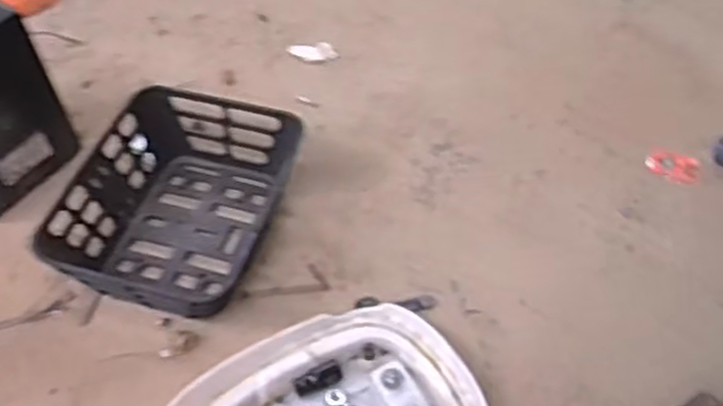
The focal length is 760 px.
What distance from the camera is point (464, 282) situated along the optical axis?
1.02 m

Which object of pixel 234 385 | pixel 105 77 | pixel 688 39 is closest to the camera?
pixel 234 385

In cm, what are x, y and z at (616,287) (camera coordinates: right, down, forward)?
(35.1, 11.7, 104.1)

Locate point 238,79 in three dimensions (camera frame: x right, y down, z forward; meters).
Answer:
(-0.216, -0.216, 1.328)

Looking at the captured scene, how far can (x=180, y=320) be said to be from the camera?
3.287 ft

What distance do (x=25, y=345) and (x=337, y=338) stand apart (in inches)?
16.14

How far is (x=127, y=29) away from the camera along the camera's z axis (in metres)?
1.43

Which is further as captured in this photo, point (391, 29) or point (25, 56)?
point (391, 29)

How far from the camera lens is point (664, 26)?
153.7 centimetres

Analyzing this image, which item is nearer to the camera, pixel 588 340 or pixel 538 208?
pixel 588 340

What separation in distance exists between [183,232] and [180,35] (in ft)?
1.58

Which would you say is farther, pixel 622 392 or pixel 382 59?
pixel 382 59

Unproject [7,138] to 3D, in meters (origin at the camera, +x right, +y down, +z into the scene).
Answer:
(-0.496, -0.091, 1.058)

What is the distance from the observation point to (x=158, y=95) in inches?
45.56

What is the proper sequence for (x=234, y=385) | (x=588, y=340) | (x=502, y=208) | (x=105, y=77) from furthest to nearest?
(x=105, y=77) → (x=502, y=208) → (x=588, y=340) → (x=234, y=385)

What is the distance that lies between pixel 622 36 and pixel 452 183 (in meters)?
0.51

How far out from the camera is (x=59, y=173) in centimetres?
116.0

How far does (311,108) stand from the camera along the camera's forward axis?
4.153ft

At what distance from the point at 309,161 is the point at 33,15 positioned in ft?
2.29

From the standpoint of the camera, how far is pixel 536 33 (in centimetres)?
141.7

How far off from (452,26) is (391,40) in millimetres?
123

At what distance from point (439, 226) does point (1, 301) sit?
614 millimetres

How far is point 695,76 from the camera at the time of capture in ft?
4.17
